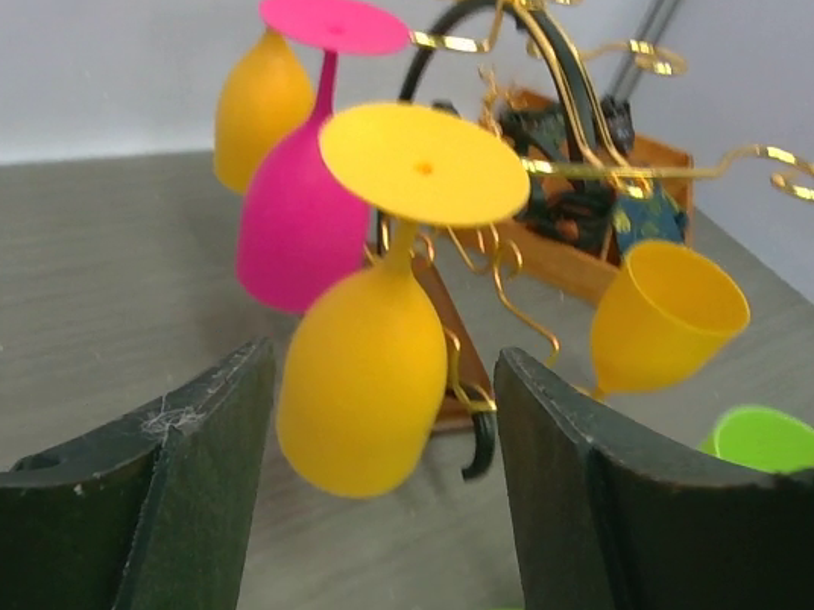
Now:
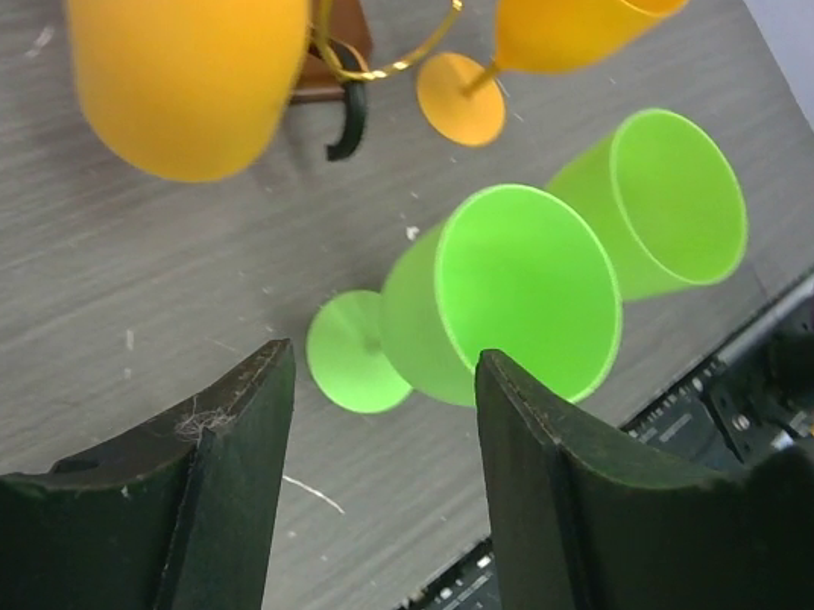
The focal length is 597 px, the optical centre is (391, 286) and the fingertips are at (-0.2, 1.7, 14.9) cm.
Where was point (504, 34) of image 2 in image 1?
[601, 364]
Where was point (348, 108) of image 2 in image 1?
[478, 436]
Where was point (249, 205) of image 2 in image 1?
[397, 528]
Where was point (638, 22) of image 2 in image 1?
[712, 341]
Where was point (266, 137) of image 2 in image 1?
[413, 459]
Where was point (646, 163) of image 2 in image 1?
[747, 455]
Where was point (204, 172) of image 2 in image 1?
[363, 488]
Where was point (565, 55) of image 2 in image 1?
[657, 373]
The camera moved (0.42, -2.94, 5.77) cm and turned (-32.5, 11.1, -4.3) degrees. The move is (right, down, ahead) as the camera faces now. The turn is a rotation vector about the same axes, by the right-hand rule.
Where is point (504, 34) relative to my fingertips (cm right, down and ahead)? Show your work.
Match in image 1: (601, 364)
Lens distortion: small, but the parallax is too slight for a reliable depth
Depth ≈ 34.2 cm
Right of the camera ≈ 6.5 cm
Down from the camera ≈ -14.6 cm
Offset = (right, down, depth) − fingertips = (6.5, -14.6, 34.2) − (-0.2, 1.7, 14.9) = (6.7, -16.3, 19.3) cm
Between the fingers? no
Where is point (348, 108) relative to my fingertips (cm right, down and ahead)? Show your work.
Match in image 1: (478, 436)
Lens distortion: small, but the parallax is too slight for a reliable depth
Depth ≈ 30.2 cm
Right of the camera = (x − centre x) × depth / focal length = (348 − 391) × 30.2 / 597 = -2.2 cm
Down from the camera = (y − centre y) × depth / focal length = (108 − 286) × 30.2 / 597 = -9.0 cm
Offset = (right, down, depth) − fingertips = (-2.2, -9.0, 30.2) − (-0.2, 1.7, 14.9) = (-2.0, -10.7, 15.3) cm
Between the fingers? no
